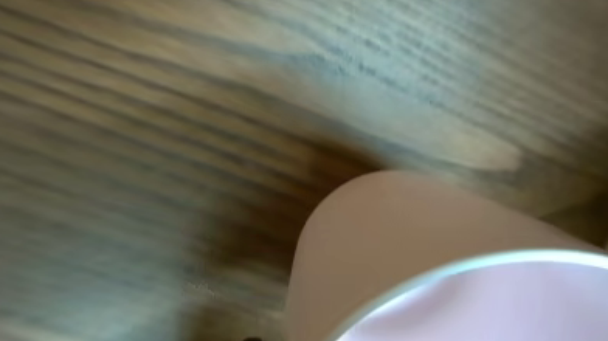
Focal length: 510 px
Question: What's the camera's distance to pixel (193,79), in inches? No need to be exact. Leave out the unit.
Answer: 6

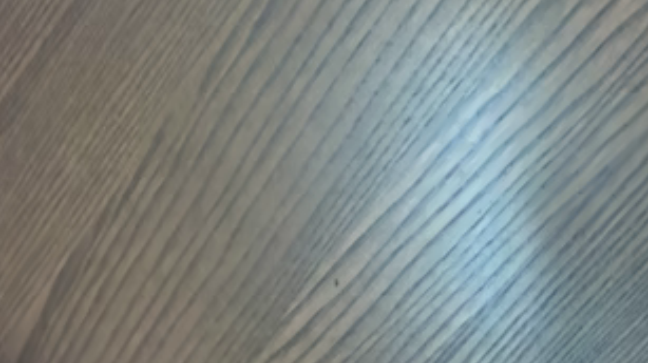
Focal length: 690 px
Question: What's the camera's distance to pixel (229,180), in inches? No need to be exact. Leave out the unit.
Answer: 15

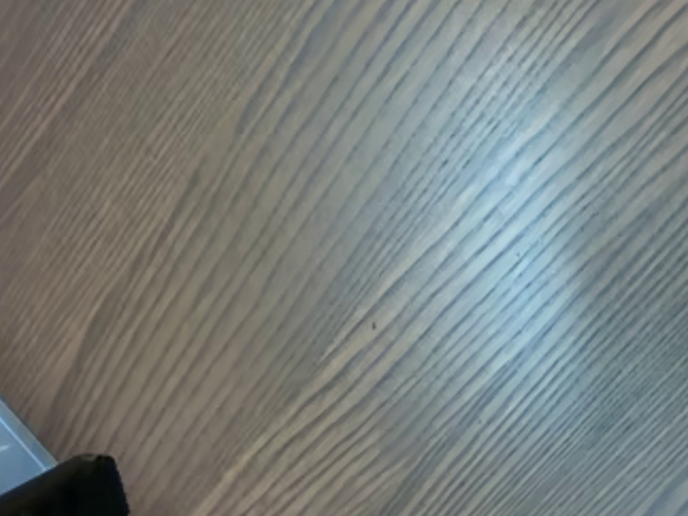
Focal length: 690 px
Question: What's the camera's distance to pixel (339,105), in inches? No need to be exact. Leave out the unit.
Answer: 14

